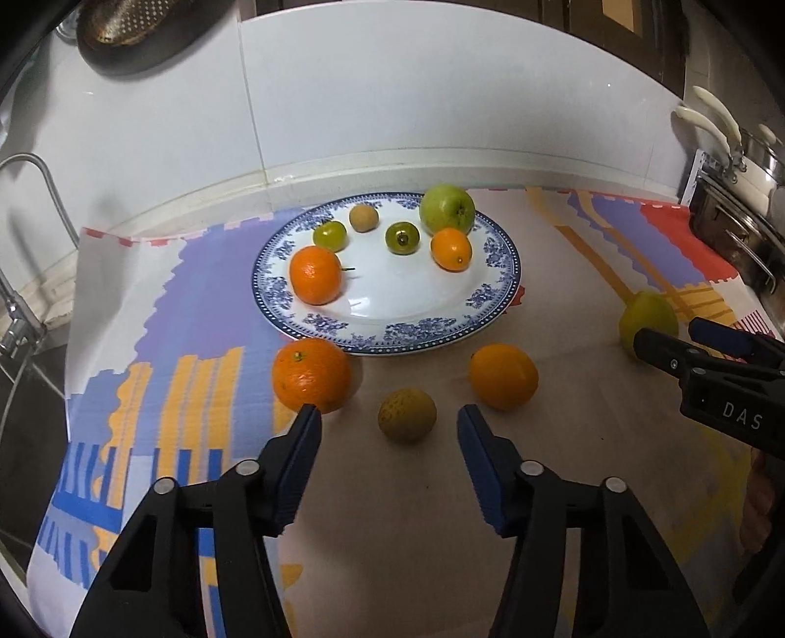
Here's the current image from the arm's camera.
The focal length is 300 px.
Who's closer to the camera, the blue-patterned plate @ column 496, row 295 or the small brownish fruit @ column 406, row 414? the small brownish fruit
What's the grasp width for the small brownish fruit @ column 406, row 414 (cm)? 2.8 cm
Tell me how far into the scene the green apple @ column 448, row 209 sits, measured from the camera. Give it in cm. 23.1 cm
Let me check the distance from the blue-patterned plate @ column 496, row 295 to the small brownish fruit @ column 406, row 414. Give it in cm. 11.0 cm
